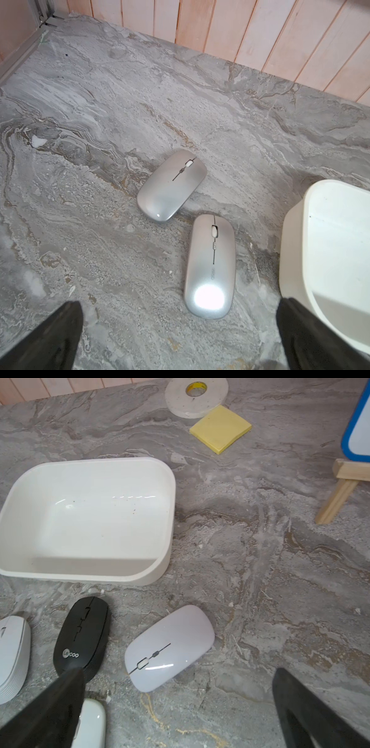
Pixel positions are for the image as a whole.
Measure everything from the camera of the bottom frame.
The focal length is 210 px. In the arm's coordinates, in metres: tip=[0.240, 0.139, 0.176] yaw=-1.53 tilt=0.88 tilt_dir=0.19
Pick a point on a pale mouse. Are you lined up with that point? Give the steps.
Pale mouse: pixel (169, 647)
Going straight down, the gripper lands at: (203, 664)
Gap right in the image ≈ -0.037 m
Gap up in the image ≈ 0.017 m
Image right, in the arm's axes = (cos(yaw), sin(yaw)) = (cos(-1.53), sin(-1.53)) = (0.041, -0.999)
Image up, in the arm's axes = (-sin(yaw), cos(yaw)) = (0.999, 0.041)
Move = gap right × image right + gap up × image up = -0.037 × (0.041, -0.999) + 0.017 × (0.999, 0.041) = (0.015, 0.038) m
Target = tip + move = (0.240, 0.139) + (0.015, 0.038) = (0.255, 0.177) m
Distance to move = √(0.015² + 0.038²) = 0.041 m
Lined up (within 0.02 m)? 0.041 ≥ 0.02, so no
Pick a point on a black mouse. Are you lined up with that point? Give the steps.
Black mouse: pixel (83, 634)
Going straight down, the gripper lands at: (203, 664)
Gap right in the image ≈ -0.144 m
Gap up in the image ≈ 0.030 m
Image right, in the arm's axes = (cos(yaw), sin(yaw)) = (cos(-1.53), sin(-1.53)) = (0.041, -0.999)
Image up, in the arm's axes = (-sin(yaw), cos(yaw)) = (0.999, 0.041)
Move = gap right × image right + gap up × image up = -0.144 × (0.041, -0.999) + 0.030 × (0.999, 0.041) = (0.024, 0.145) m
Target = tip + move = (0.240, 0.139) + (0.024, 0.145) = (0.264, 0.284) m
Distance to move = √(0.024² + 0.145²) = 0.147 m
Lined up (within 0.02 m)? 0.147 ≥ 0.02, so no
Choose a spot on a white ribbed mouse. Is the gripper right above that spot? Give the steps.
White ribbed mouse: pixel (3, 659)
Going straight down, the gripper lands at: (203, 664)
Gap right in the image ≈ -0.248 m
Gap up in the image ≈ 0.002 m
Image right, in the arm's axes = (cos(yaw), sin(yaw)) = (cos(-1.53), sin(-1.53)) = (0.041, -0.999)
Image up, in the arm's axes = (-sin(yaw), cos(yaw)) = (0.999, 0.041)
Move = gap right × image right + gap up × image up = -0.248 × (0.041, -0.999) + 0.002 × (0.999, 0.041) = (-0.008, 0.248) m
Target = tip + move = (0.240, 0.139) + (-0.008, 0.248) = (0.232, 0.387) m
Distance to move = √((-0.008)² + 0.248²) = 0.248 m
Lined up (within 0.02 m)? 0.248 ≥ 0.02, so no
